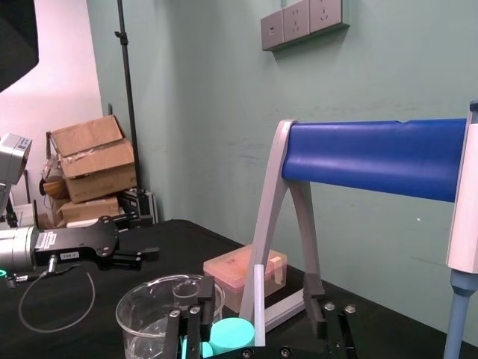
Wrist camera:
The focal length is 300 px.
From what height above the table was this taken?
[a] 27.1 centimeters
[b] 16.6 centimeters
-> a
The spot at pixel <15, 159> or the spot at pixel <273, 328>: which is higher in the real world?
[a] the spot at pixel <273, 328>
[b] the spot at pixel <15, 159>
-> b
